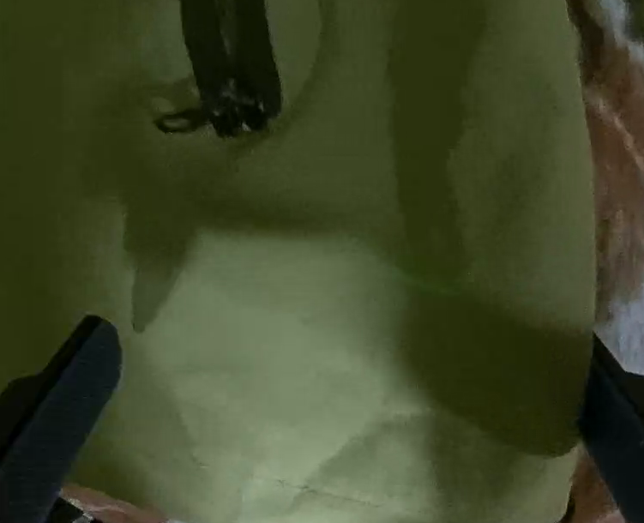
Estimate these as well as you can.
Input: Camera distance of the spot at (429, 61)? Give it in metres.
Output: Approx. 0.091 metres
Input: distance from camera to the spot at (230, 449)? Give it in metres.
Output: Approx. 0.138 metres
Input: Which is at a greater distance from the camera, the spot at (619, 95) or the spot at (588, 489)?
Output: The spot at (588, 489)
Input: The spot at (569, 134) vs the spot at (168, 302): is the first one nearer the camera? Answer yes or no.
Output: Yes
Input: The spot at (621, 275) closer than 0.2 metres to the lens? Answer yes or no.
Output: Yes
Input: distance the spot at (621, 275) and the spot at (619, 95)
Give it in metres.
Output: Approx. 0.038 metres
